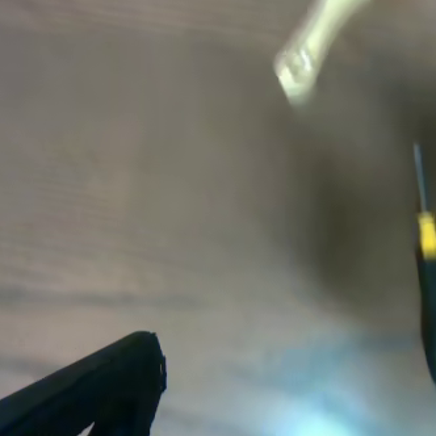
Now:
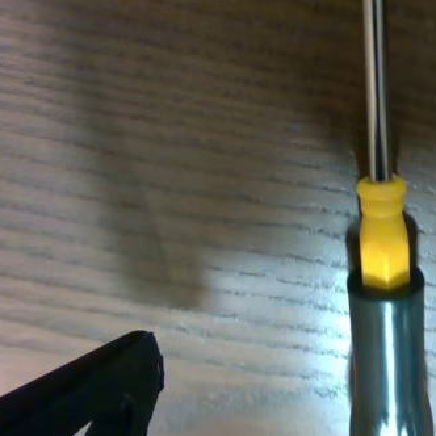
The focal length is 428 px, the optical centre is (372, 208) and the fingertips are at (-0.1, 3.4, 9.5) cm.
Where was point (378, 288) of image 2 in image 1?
[430, 259]
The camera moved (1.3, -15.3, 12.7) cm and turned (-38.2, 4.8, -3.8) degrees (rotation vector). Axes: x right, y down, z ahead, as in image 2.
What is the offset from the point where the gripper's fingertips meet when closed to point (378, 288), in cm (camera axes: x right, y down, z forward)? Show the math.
Same point in image 1: (430, 259)
Lens distortion: small
Corrected for the turn = (430, 259) rotated by (38.2, -4.8, 3.8) degrees = (405, -49)
Disparity in y = -49 - 288 = -337 px
Pixels from centre = -49 - 208 = -257 px
Depth = (focal length × move down - pixels from centre × move ahead) / disparity = (428 × (-15.3) - (-257) × 12.7) / (-337) = (-6548.4 - (-3263.9)) / (-337) = -3284.5 / (-337) = 9.7 cm
Right of the camera = (x - centre x) × depth / focal length = (378 - 372) × 9.7 / 428 = 0.1 cm
Down from the camera = (y - centre y) × depth / focal length = (288 - 208) × 9.7 / 428 = 1.8 cm
Offset = (right, down, depth) - fingertips = (0.1, 1.8, 9.7) - (-0.1, 3.4, 9.5) = (0.2, -1.6, 0.2) cm
Between the fingers? maybe
